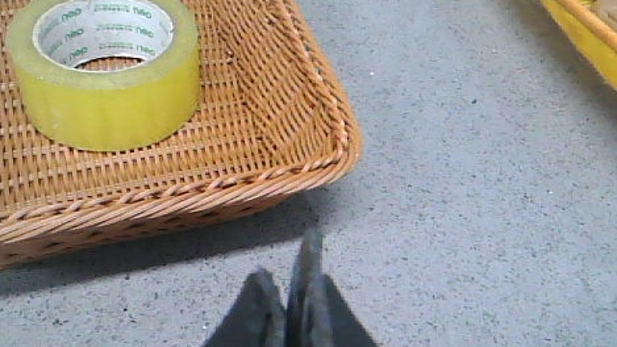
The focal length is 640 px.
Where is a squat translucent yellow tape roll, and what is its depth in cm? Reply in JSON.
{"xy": [124, 109], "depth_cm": 36.8}
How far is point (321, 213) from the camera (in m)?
0.39
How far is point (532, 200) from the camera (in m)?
0.41
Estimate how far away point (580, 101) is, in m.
0.48
